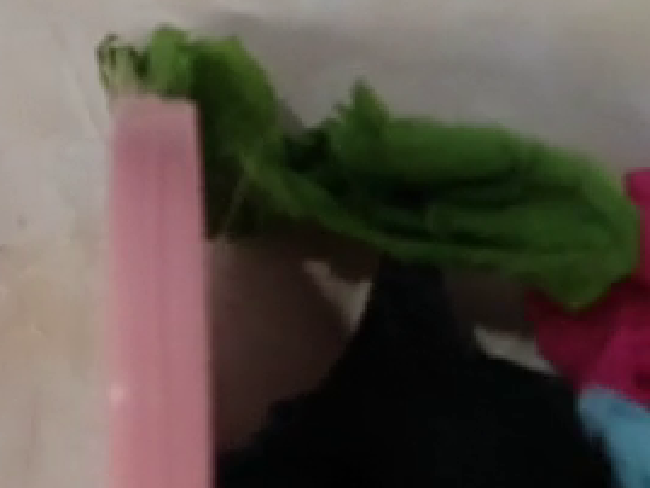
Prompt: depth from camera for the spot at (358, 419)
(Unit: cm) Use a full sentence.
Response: Seen from the camera, the spot at (358, 419) lies at a depth of 18.1 centimeters.

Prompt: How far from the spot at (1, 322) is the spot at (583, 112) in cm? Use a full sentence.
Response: The real-world distance between the spot at (583, 112) and the spot at (1, 322) is approximately 11.9 centimeters.

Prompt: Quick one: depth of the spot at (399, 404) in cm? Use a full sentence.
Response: From the viewpoint of this photo, the spot at (399, 404) is 17.9 centimeters away.

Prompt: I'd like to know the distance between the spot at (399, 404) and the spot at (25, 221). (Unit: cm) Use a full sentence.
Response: The spot at (25, 221) lies at a distance from the spot at (399, 404) of about 9.9 centimeters.

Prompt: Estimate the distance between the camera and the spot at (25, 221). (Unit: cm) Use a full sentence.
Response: From where the picture was taken, the spot at (25, 221) is about 24.3 centimeters away.

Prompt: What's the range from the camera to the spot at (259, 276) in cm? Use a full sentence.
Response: The estimated depth of the spot at (259, 276) from the camera is 22.7 centimeters.

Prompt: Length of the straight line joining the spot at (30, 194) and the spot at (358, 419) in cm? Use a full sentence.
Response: A string stretched from the spot at (30, 194) to the spot at (358, 419) would measure 9.7 centimeters.

